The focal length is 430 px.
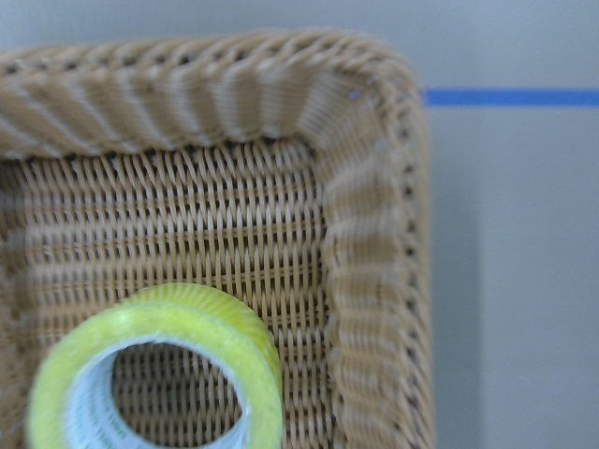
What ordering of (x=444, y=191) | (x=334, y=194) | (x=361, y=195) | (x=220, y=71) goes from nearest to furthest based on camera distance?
(x=220, y=71) < (x=361, y=195) < (x=334, y=194) < (x=444, y=191)

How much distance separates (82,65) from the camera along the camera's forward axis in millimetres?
174

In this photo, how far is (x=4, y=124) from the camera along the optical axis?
19.9cm

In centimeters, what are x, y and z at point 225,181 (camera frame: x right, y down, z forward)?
(-4.0, -2.4, 23.4)

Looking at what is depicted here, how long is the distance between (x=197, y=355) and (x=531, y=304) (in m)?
0.197

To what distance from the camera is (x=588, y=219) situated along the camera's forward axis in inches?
10.15

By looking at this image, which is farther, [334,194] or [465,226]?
[465,226]

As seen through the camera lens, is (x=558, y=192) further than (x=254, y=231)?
Yes

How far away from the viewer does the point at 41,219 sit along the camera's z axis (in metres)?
0.230

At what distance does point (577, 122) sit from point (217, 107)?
20.8 centimetres

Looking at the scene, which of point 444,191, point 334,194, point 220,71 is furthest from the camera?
point 444,191

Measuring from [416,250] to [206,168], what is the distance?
11.8cm

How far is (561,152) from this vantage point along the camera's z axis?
0.836ft

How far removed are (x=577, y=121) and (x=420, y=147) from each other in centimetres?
13.7

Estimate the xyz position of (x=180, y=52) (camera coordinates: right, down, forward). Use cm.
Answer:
(-4.8, -7.0, 17.6)

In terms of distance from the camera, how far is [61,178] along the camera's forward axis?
0.229 metres

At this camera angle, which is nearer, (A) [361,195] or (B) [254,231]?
(A) [361,195]

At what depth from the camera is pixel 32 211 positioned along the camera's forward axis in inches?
9.02

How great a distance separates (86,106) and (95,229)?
0.069m

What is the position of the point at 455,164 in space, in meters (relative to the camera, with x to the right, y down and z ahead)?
(0.090, -0.036, 0.252)

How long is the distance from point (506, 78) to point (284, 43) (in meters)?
0.147

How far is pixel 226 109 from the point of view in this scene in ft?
0.662

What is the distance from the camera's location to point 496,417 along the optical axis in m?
0.262
